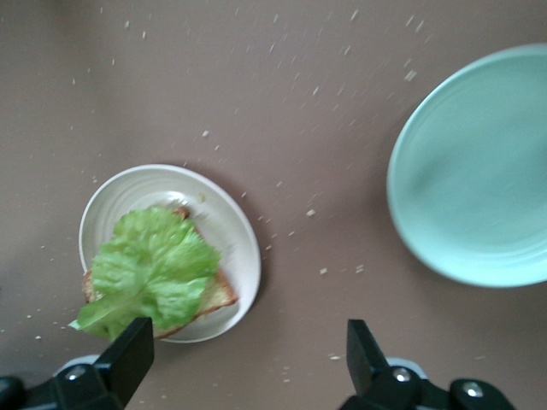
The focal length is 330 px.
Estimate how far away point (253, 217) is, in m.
0.34
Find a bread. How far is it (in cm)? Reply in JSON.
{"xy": [219, 295], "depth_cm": 34.6}
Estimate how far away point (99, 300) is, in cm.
31.4
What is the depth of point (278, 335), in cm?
37.5
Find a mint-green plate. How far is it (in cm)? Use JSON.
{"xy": [467, 170], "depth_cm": 29.6}
